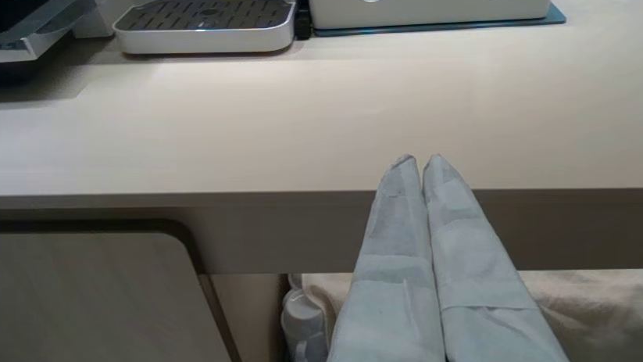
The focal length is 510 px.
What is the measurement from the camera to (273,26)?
1.777 feet

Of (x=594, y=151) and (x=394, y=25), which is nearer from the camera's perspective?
(x=594, y=151)

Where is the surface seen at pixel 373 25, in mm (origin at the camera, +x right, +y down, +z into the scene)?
(60, -176, 580)

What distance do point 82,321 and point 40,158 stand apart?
0.533ft

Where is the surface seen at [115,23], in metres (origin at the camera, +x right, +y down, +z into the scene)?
(-0.218, -0.168, 0.576)

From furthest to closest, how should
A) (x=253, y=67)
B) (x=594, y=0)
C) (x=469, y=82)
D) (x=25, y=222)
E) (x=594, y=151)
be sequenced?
(x=594, y=0) → (x=253, y=67) → (x=469, y=82) → (x=25, y=222) → (x=594, y=151)

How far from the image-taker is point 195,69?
1.783 ft

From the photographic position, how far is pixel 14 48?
19.02 inches

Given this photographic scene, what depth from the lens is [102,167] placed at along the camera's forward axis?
421 millimetres

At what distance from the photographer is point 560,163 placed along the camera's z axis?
37.6 cm

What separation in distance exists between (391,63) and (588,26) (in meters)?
0.245

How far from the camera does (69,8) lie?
1.794ft

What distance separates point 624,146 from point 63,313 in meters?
0.516

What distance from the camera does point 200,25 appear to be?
560 millimetres

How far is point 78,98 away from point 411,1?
354 mm

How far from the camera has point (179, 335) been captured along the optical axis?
19.73 inches

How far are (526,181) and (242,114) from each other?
25.1 centimetres

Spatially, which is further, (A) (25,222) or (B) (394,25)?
(B) (394,25)

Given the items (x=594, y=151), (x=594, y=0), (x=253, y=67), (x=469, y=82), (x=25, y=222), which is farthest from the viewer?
(x=594, y=0)

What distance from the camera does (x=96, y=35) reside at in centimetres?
61.0

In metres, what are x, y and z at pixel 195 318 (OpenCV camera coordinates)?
(-0.115, 0.128, 0.481)

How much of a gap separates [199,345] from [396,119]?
29.4 centimetres

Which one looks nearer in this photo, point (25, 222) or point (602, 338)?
point (25, 222)
